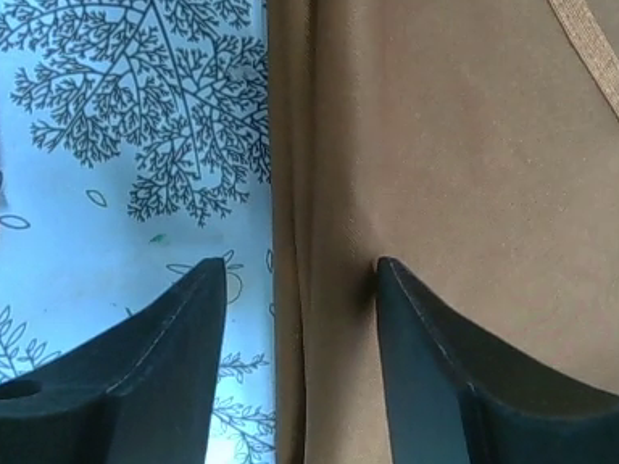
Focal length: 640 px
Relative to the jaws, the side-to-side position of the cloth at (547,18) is sixty-three millimetres right.
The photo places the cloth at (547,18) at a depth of one hundred sixty millimetres.
